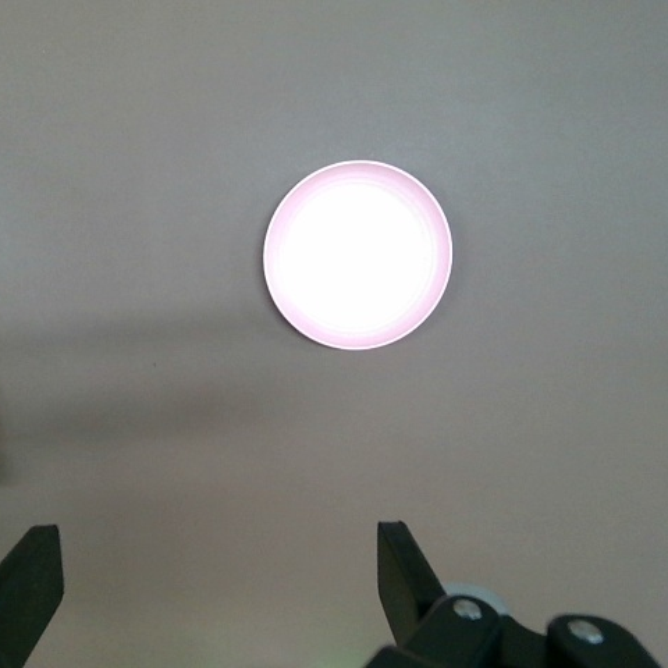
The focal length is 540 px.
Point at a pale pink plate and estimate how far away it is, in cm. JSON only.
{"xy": [358, 255], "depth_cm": 58.5}
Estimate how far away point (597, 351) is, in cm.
59.4
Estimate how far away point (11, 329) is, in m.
0.623
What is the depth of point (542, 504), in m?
0.629
